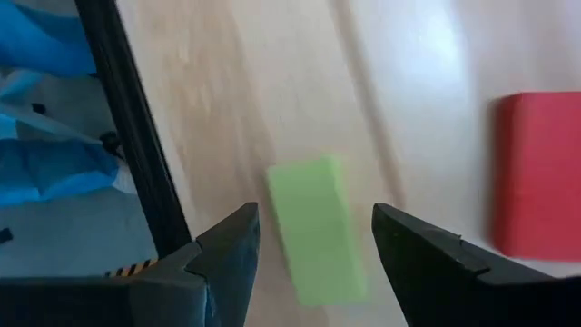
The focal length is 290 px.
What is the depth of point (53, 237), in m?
1.282
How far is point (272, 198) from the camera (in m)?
0.129
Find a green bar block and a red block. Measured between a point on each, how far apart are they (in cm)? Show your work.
Green bar block: pixel (316, 230), depth ≈ 12.5 cm
Red block: pixel (536, 174), depth ≈ 11.0 cm
Offset across the image ≈ 8.6 cm
Depth offset = 12.5 − 11.0 = 1.5 cm
Total distance = √(offset across the image² + depth offset²) = √(8.6² + 1.5²) = 8.7 cm
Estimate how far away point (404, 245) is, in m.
0.086
